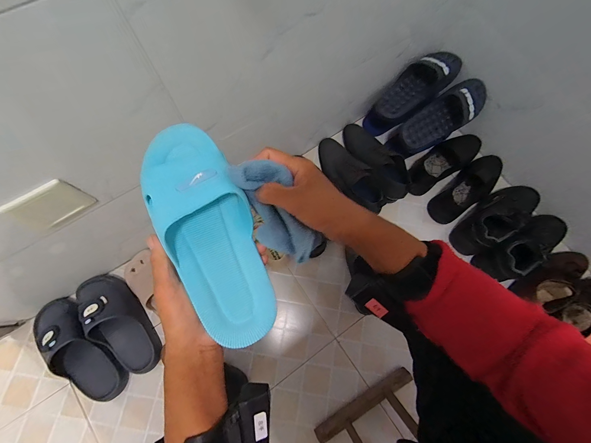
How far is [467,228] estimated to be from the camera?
2.460ft

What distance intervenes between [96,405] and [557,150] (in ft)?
4.40

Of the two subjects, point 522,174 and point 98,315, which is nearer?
point 98,315

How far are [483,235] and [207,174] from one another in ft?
2.52

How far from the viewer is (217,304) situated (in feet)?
0.86

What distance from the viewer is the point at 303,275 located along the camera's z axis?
0.78 meters

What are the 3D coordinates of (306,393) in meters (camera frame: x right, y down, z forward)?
(0.028, 0.447, 0.691)

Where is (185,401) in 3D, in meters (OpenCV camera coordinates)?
(-0.100, 0.164, 0.242)

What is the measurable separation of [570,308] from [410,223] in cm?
45.6

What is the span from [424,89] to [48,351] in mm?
1171

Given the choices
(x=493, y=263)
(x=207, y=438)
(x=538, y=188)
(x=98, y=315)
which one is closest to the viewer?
(x=207, y=438)

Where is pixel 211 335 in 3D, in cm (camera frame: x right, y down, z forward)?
(-7.8, 10.6, 24.7)

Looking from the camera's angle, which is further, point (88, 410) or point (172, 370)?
point (88, 410)

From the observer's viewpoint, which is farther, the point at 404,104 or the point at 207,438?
the point at 404,104

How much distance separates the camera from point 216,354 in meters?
0.27

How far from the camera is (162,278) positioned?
0.818 ft

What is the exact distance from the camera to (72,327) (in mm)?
637

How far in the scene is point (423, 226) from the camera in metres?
0.84

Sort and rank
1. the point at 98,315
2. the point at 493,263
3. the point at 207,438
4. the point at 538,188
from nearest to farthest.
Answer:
the point at 207,438 < the point at 98,315 < the point at 493,263 < the point at 538,188

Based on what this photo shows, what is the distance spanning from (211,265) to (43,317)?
2.277 ft

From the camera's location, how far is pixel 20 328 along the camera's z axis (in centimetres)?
70.0

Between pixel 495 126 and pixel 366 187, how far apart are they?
1.531 feet

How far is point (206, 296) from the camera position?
0.26 meters
